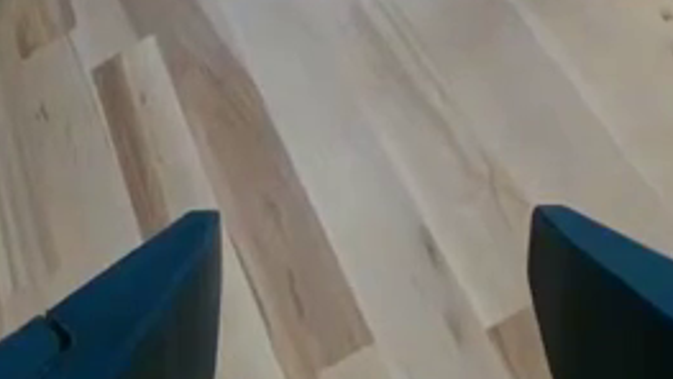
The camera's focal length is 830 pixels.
| depth of pixel 254,357 | 0.39 m |
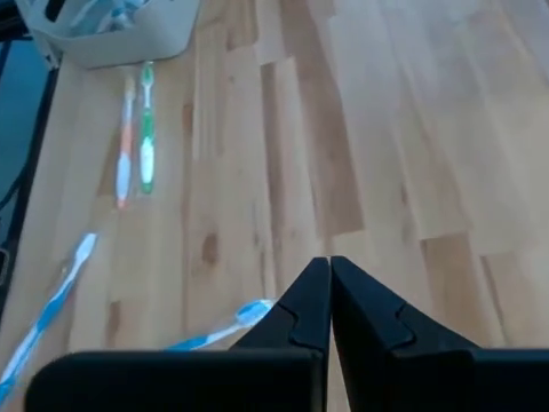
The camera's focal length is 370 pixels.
| depth of pixel 278,23 | 0.47 m |
